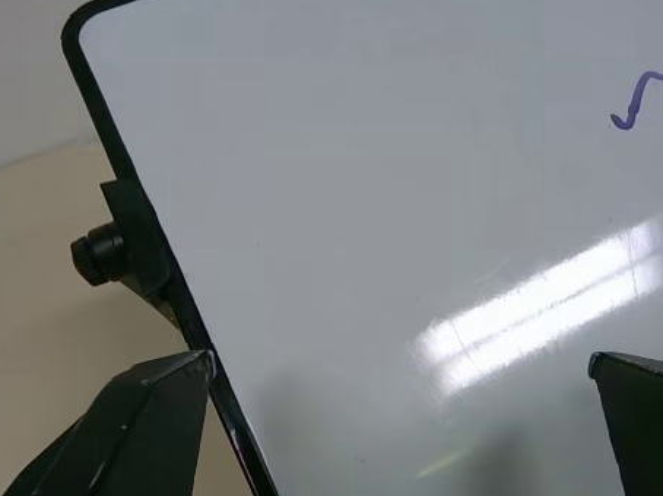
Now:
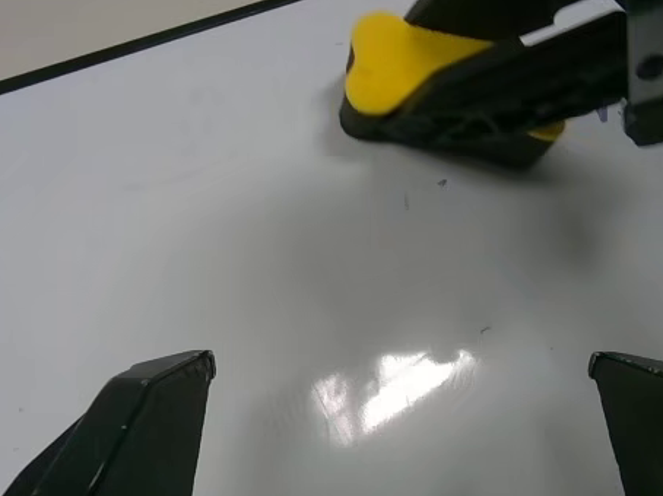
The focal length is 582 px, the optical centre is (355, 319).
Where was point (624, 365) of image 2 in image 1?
on the gripper
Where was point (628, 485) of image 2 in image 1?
on the gripper
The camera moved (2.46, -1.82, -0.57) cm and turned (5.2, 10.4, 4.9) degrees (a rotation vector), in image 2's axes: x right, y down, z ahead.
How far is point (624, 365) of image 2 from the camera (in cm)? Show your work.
Match in image 1: it moves with the camera, so can't triangulate
Estimated depth ≈ 9.7 cm
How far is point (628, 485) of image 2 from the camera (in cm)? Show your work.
Match in image 1: it moves with the camera, so can't triangulate
Estimated depth ≈ 9.3 cm
